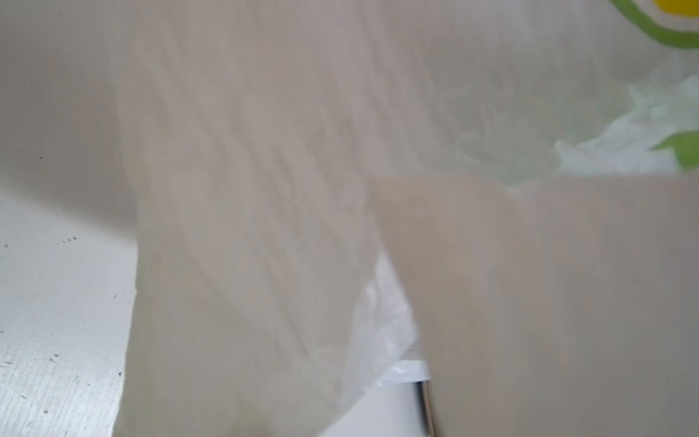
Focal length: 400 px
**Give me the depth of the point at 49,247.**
195 millimetres.

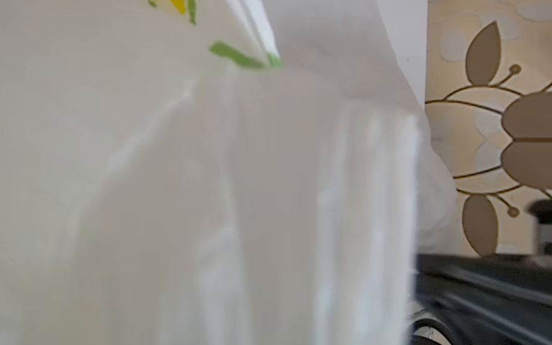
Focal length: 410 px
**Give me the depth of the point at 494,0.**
797 millimetres.

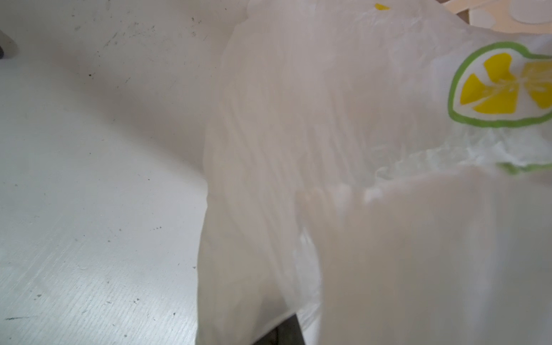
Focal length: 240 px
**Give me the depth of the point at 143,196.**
221 millimetres.

